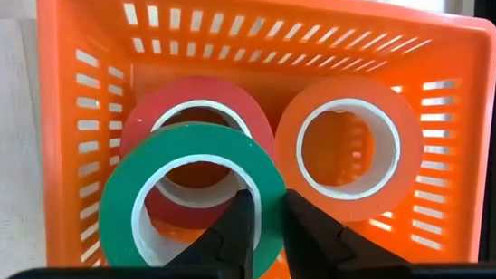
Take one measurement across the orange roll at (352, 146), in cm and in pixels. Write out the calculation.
Real size ~ 6.4 cm
Opposite edges: (289, 104), (411, 185)
Size in pixels = sqrt((411 - 289)**2 + (185 - 104)**2) = 146 px
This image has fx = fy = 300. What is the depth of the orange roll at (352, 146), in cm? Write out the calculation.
Distance = focal length * real size / size in pixels = 300 * 6.4 / 146 = 13.2 cm
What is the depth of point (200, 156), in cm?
9.2
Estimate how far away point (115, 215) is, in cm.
9.1
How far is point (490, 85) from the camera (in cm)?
11.0
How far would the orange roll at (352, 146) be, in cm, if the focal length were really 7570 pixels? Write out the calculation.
Distance = focal length * real size / size in pixels = 7570 * 6.4 / 146 = 331.8 cm
